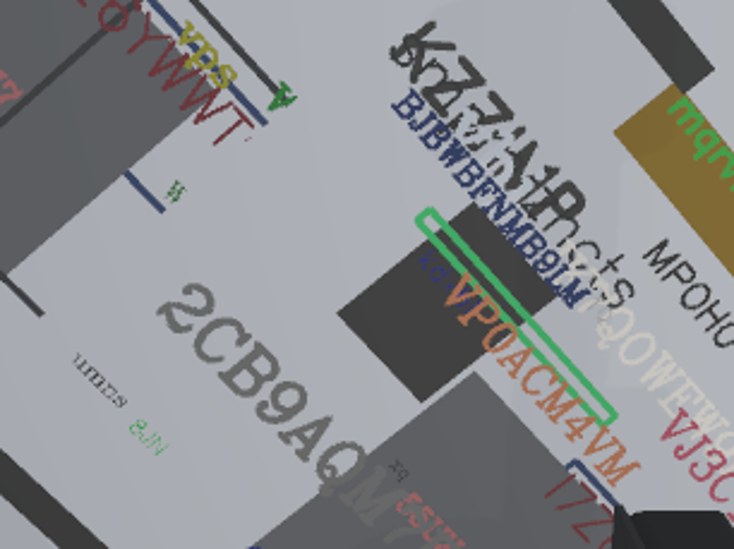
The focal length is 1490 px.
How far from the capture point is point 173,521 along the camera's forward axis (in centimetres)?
26.9

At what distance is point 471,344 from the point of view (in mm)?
263

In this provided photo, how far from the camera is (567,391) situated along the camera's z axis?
269 mm

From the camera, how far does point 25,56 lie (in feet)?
0.765

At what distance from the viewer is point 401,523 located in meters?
0.275
